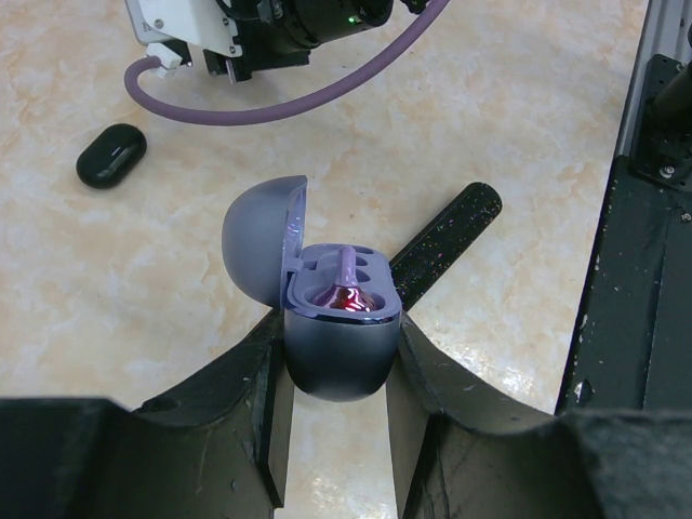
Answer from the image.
**Find the depth of the spot at (209, 104). Answer in m. Leave out the unit.**
0.454

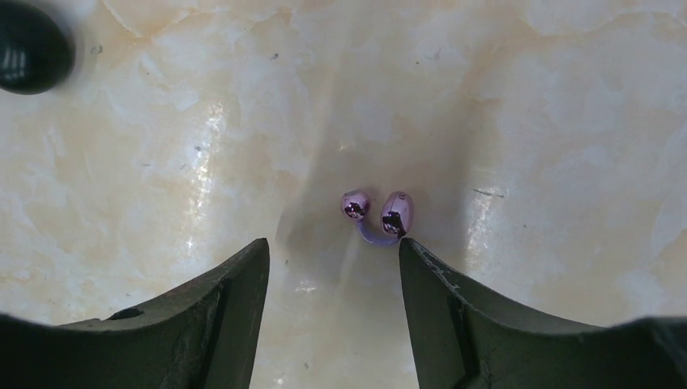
**Find the depth of the spot at (339, 190). Answer in m. Leave out the unit.**
0.153

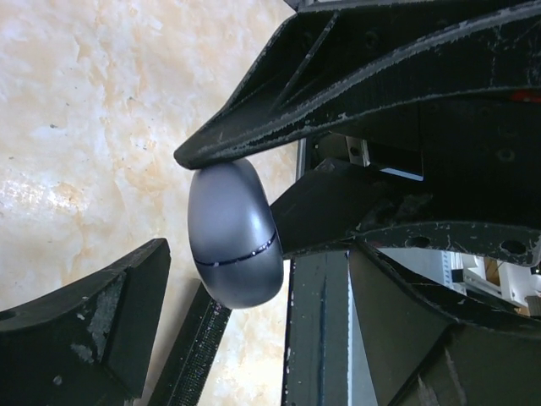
**Find the depth of the spot at (185, 330). Answer in m. Leave out the unit.**
0.325

